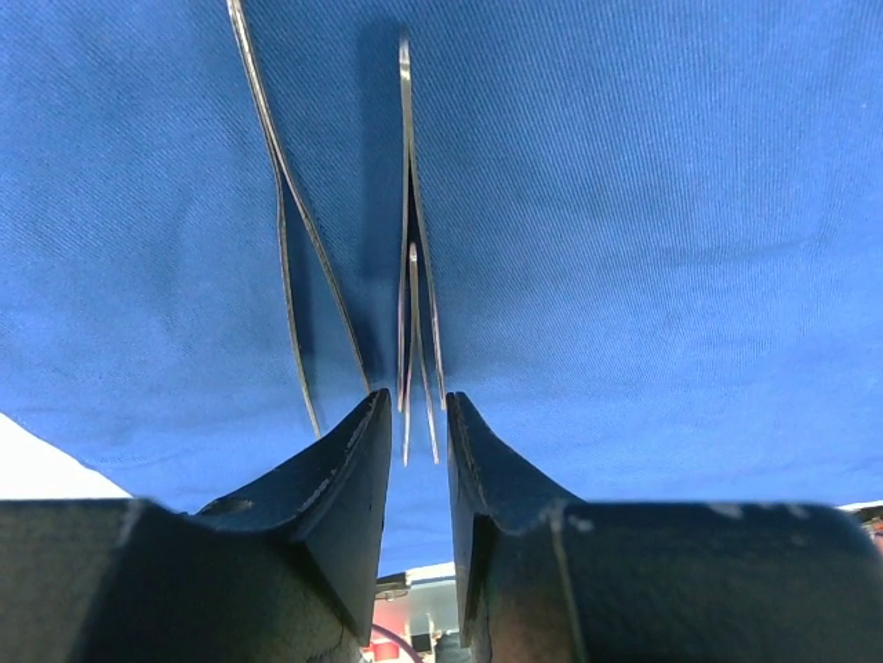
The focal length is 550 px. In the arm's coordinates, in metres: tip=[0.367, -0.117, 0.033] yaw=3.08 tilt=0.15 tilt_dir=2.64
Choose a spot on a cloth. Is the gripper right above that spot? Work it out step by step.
Cloth: at (651, 176)
Where the gripper would land: (417, 374)
Offset right in the picture ≈ 0.049 m
Offset up in the picture ≈ 0.063 m
Picture right, in the arm's axes = (cos(yaw), sin(yaw)) = (cos(3.08), sin(3.08)) = (-0.998, 0.062)
Picture up, in the arm's axes = (-sin(yaw), cos(yaw)) = (-0.062, -0.998)
Move = offset right × picture right + offset up × picture up = 0.049 × (-0.998, 0.062) + 0.063 × (-0.062, -0.998) = (-0.053, -0.060) m
Goal = tip + move = (0.367, -0.117) + (-0.053, -0.060) = (0.314, -0.177) m
Distance to move = √((-0.053)² + (-0.060)²) = 0.080 m
Lined up (within 0.02 m)? 0.080 ≥ 0.02, so no
